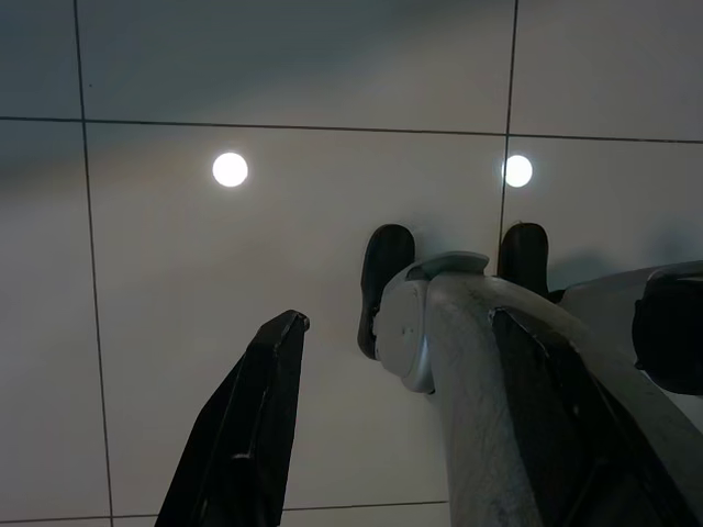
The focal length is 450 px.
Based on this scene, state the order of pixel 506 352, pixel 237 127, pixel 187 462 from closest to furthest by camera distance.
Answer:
pixel 187 462 → pixel 506 352 → pixel 237 127

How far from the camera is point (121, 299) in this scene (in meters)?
0.604

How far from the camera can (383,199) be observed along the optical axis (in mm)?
618

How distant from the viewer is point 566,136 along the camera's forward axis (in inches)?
24.90

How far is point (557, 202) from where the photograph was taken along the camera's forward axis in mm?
641

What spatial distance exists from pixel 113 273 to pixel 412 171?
43.0 cm

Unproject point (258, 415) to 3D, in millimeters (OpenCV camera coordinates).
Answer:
(-17, 26, 74)

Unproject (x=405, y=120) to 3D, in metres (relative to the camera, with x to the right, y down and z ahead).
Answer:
(0.066, -0.190, 0.604)

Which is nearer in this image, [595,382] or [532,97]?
[595,382]

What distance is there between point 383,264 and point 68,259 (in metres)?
0.421

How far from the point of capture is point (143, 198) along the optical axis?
591 millimetres

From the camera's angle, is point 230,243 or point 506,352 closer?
point 506,352

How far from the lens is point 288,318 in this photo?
0.104 metres

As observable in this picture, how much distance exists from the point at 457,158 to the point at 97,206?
49.0 centimetres

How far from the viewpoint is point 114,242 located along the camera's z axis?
59.4cm

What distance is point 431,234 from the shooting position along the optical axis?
0.632m

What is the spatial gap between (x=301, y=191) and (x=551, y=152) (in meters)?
0.358

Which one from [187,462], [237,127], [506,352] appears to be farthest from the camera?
[237,127]

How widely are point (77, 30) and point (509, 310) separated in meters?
0.666

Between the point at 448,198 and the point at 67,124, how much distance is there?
511 millimetres

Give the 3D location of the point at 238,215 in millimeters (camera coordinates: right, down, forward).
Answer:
(-160, -61, 604)

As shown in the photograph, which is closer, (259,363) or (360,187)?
(259,363)

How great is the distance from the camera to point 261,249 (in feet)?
2.008
